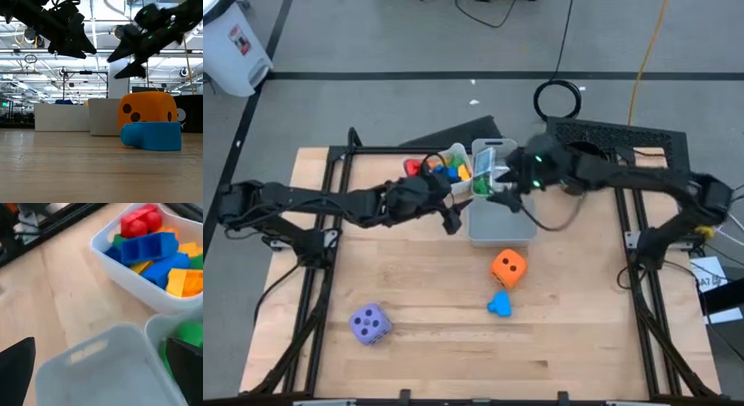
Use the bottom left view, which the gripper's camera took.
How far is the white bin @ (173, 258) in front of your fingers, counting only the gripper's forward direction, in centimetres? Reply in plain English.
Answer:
Counting only the direction the gripper points, the white bin @ (173, 258) is ahead of the jaw tips by 15.8cm.
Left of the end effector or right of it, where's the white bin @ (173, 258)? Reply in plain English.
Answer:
In the photo, the white bin @ (173, 258) is found to the right of the gripper.
